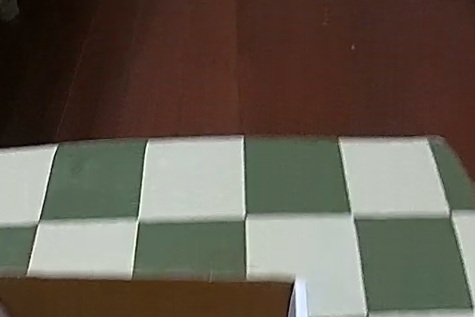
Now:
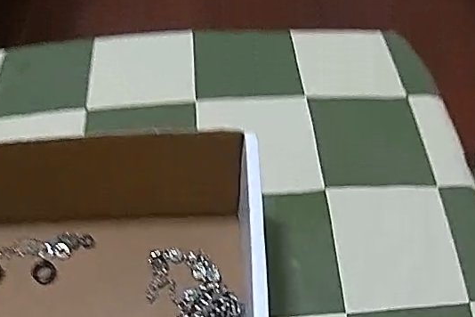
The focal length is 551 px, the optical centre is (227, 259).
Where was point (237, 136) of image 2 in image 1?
[288, 284]
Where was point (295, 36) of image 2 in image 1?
[344, 146]
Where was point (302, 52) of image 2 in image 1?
[351, 166]
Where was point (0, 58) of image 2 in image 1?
[52, 153]
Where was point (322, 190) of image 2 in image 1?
[364, 316]
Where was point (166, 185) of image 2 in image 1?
out of view
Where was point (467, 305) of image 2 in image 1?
out of view
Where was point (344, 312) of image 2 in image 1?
out of view
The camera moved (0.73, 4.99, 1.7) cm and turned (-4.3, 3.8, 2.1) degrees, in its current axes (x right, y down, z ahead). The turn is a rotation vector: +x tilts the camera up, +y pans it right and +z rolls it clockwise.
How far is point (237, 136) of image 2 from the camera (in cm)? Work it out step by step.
Same point in image 1: (288, 284)
Lens distortion: small
With the camera's turn undone = (288, 284) rotated by (4.3, -3.8, -2.1) degrees = (251, 241)
Disparity in y = 241 - 136 = 105 px
Pixels from centre = 241 - 259 = -18 px
Depth = (focal length * move down - pixels from centre * move ahead) / disparity = (551 * 4.99 - (-18) * 1.7) / 105 = (2749.49 - (-30.6)) / 105 = 2780.09 / 105 = 26.5 cm
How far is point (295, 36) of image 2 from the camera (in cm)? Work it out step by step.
Same point in image 1: (344, 146)
Lens distortion: too large to triangulate
Depth by eye ≈ 40.4 cm
